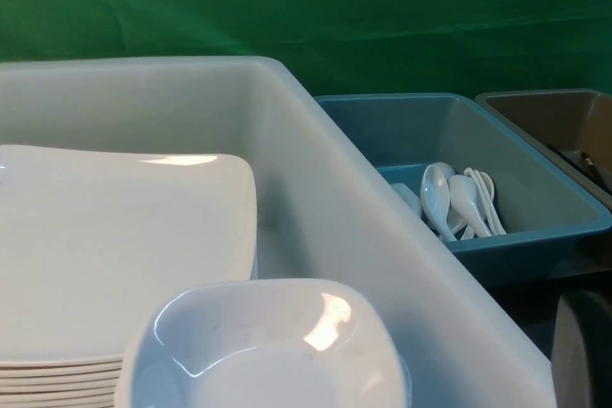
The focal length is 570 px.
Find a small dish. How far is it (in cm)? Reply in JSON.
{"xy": [273, 343], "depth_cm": 31.0}
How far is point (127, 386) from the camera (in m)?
0.257
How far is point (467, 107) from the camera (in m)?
0.711
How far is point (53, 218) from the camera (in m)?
0.456
